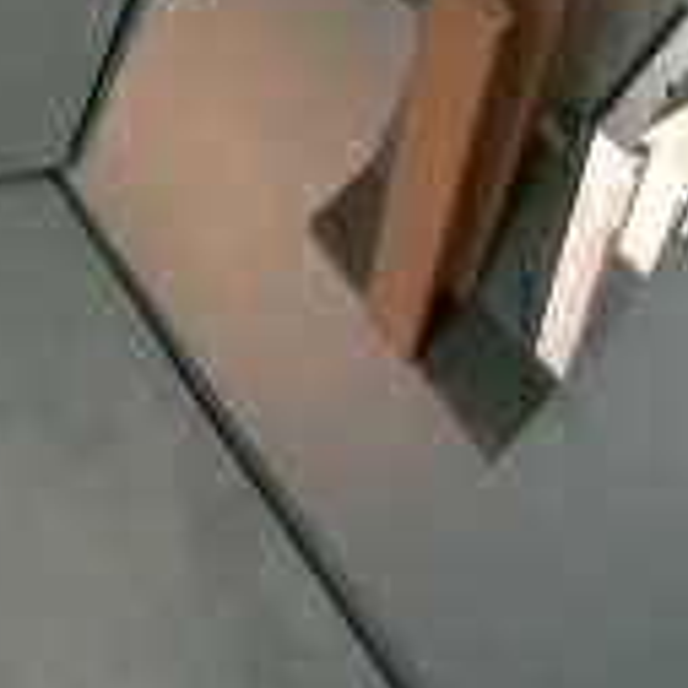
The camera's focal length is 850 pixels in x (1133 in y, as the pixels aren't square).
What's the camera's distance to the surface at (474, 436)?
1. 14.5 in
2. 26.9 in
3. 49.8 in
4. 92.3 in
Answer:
1
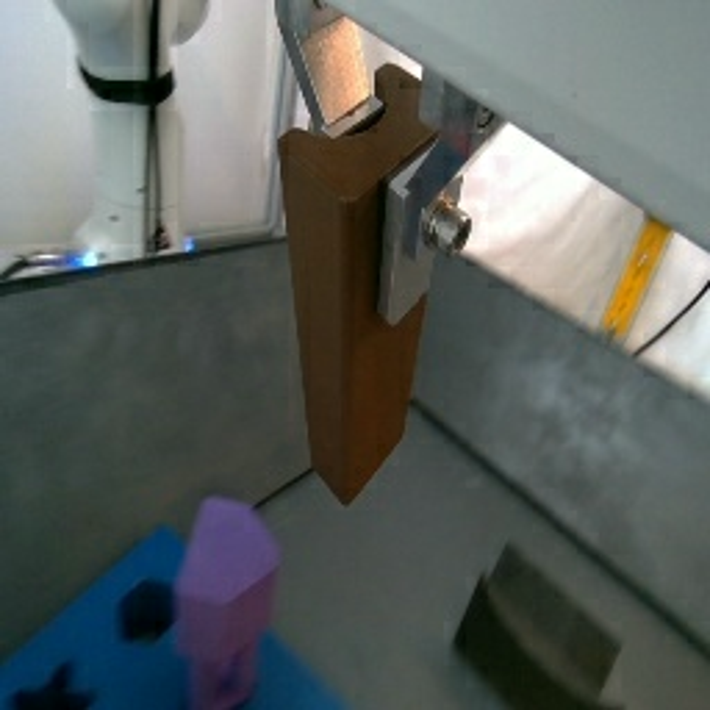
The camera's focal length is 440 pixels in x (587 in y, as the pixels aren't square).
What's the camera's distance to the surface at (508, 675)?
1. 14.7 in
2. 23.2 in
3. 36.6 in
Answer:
1
